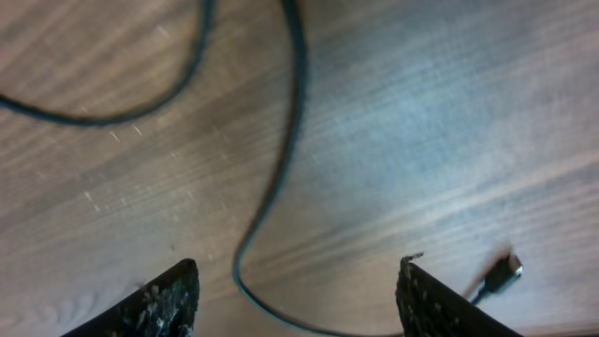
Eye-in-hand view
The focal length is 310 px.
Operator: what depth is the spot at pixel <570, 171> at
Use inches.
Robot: 5.1 inches.
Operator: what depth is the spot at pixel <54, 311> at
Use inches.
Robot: 11.3 inches.
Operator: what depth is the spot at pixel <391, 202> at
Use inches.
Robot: 6.0 inches.
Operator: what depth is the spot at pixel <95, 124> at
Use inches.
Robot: 5.2 inches.
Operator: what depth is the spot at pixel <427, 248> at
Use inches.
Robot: 6.9 inches.
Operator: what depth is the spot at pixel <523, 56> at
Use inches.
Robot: 3.9 inches.
